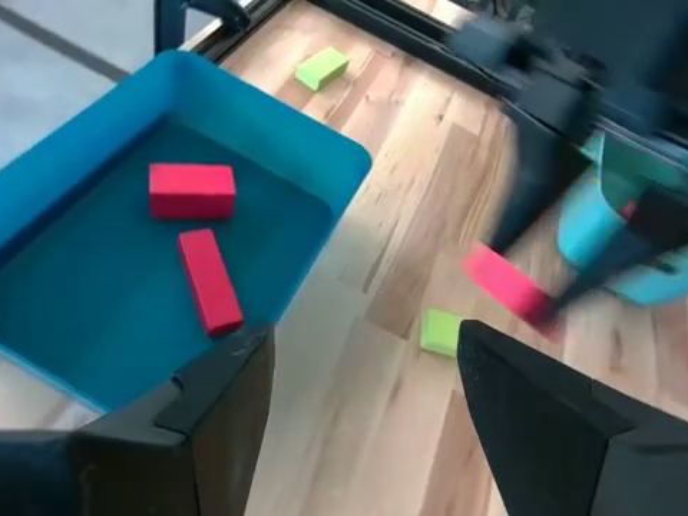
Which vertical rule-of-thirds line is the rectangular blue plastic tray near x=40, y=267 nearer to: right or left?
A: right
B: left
B
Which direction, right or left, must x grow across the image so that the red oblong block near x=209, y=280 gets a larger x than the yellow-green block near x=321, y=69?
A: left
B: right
A
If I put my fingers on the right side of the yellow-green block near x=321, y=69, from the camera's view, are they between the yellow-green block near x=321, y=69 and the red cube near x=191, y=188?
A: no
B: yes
A
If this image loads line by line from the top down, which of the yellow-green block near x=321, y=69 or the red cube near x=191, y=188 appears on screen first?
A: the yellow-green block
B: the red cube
A
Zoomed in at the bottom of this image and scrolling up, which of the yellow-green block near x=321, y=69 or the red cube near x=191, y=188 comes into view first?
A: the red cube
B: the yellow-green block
A
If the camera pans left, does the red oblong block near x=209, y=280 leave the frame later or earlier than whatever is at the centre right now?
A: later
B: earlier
A
